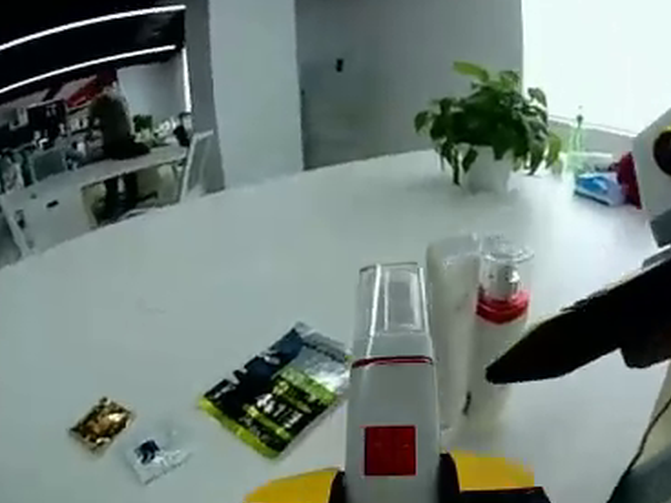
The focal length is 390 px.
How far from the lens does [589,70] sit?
178.6 centimetres

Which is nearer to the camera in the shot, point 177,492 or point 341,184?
point 177,492

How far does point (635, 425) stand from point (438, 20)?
114.48 inches

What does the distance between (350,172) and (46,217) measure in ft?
6.06

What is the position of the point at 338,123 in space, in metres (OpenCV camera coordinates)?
(0.012, -1.245, 3.591)

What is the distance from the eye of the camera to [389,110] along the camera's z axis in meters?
3.07

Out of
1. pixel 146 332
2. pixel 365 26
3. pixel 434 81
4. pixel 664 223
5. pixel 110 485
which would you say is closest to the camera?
pixel 664 223

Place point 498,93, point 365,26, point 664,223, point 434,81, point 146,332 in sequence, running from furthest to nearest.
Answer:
point 365,26 → point 434,81 → point 498,93 → point 146,332 → point 664,223

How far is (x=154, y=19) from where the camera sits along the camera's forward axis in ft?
15.65

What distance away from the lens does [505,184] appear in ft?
3.27

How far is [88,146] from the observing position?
3489 millimetres

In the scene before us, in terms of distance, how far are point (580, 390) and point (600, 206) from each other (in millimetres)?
773

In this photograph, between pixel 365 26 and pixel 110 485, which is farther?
pixel 365 26

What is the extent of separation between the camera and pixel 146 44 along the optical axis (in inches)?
203.72

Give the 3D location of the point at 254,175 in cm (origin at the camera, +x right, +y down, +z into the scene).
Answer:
(-65.0, -60.7, 300.0)

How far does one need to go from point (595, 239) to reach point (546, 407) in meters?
0.52

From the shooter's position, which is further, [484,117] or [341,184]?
[341,184]

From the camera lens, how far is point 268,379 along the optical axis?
381 mm

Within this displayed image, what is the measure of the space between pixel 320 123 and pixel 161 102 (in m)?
3.55

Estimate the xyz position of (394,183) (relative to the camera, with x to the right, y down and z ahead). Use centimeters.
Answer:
(17.2, -20.3, 111.7)

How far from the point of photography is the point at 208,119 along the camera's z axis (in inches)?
108.96

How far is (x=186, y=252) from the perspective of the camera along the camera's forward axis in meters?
0.74

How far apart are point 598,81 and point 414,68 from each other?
1.41 metres
